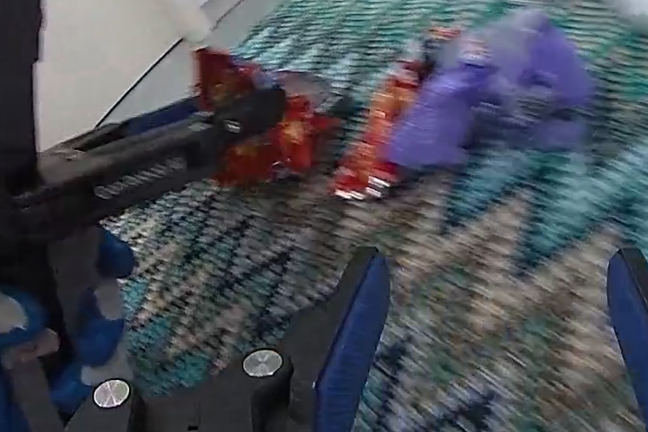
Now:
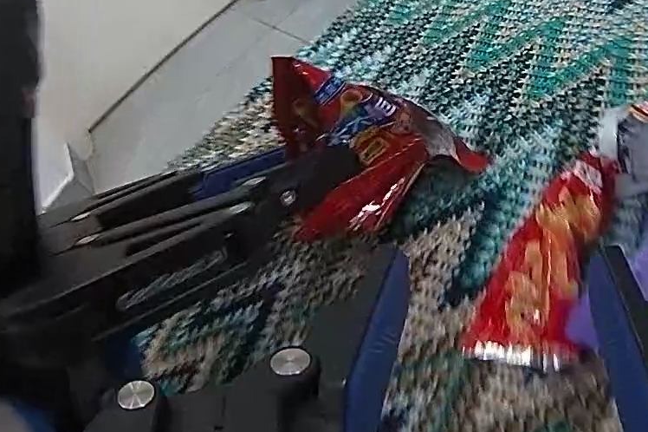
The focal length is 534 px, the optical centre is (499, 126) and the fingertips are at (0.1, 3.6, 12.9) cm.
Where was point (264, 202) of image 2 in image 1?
[213, 126]
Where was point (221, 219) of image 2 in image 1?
[180, 135]
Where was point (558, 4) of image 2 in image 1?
out of view
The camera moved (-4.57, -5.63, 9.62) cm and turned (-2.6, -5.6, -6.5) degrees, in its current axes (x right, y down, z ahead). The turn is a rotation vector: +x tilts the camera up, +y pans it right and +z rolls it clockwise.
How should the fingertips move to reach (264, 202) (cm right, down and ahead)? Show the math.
In image 1: (213, 126)
Lens distortion: too large to triangulate
Depth by eye ≈ 15.6 cm
Right of the camera ≈ -7.4 cm
Down from the camera ≈ 2.4 cm
From the fingertips = (right, down, depth) - fingertips = (-7.4, 2.4, 15.6) - (0.1, 3.6, 12.9) = (-7.5, -1.2, 2.7) cm
Between the fingers? no
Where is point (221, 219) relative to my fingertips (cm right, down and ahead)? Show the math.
In image 1: (180, 135)
Lens distortion: too large to triangulate
Depth by eye ≈ 12.9 cm
Right of the camera ≈ -7.5 cm
Down from the camera ≈ 2.5 cm
From the fingertips = (right, down, depth) - fingertips = (-7.5, 2.5, 12.9) - (0.1, 3.6, 12.9) = (-7.6, -1.1, 0.0) cm
Between the fingers? no
